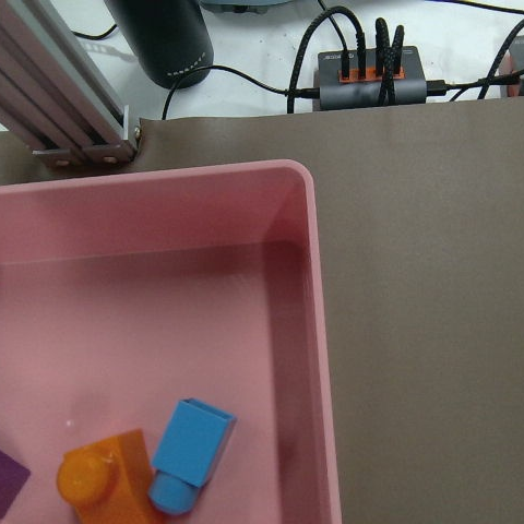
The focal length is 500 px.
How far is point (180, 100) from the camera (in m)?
0.491
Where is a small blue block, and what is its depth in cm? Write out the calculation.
Position in the image: (197, 433)
Opposite edges: (159, 446), (213, 470)
Size in pixels = √((213 - 159)² + (470 - 446)²) = 59 px
Real size ≈ 3.2 cm
Distance = focal length × real size / size in pixels = 500 × 3.2 / 59 = 27.1 cm
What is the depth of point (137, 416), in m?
0.314
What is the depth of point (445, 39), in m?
0.495
